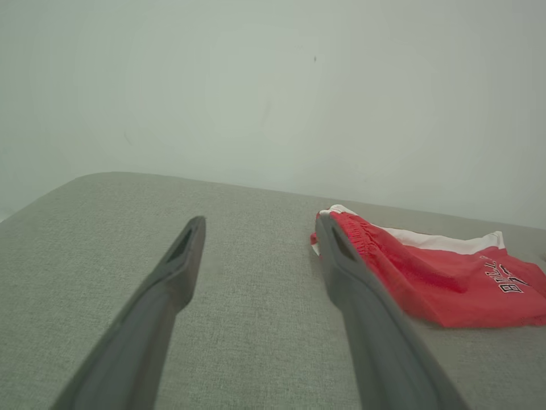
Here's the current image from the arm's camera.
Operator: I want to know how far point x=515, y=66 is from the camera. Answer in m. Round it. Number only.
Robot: 0.59
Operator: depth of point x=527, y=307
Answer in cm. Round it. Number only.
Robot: 29
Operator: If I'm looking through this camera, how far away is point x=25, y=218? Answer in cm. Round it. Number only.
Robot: 35
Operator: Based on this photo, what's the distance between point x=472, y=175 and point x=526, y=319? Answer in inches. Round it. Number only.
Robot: 19
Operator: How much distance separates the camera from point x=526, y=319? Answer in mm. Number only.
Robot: 289
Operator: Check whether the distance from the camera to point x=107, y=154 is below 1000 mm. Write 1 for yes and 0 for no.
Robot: 1
